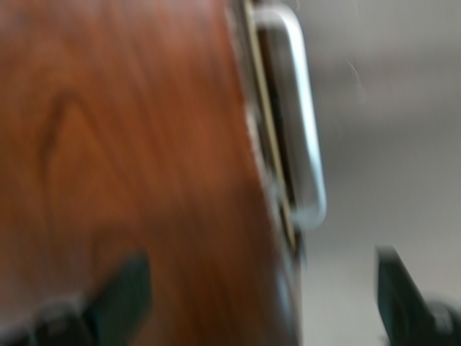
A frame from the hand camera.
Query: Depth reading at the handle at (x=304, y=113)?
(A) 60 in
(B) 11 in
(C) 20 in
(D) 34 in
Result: (B) 11 in
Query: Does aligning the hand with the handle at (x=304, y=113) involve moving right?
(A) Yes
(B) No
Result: (A) Yes
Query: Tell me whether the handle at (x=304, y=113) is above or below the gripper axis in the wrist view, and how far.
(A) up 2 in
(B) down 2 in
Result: (A) up 2 in
